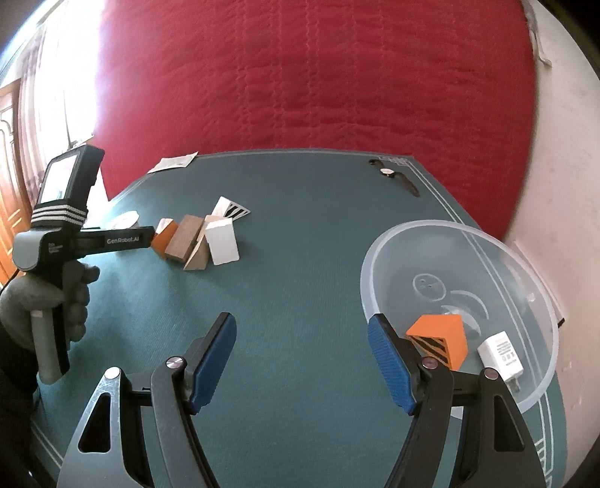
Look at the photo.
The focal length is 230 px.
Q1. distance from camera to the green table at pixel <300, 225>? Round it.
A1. 11 inches

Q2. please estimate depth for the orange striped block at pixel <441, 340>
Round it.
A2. 5 inches

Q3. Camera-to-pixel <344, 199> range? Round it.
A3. 14 inches

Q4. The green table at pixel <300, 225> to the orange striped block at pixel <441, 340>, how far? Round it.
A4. 8 inches

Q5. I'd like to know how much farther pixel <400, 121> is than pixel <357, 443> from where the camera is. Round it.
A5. 16 inches

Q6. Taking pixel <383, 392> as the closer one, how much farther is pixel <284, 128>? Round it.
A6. 17 inches

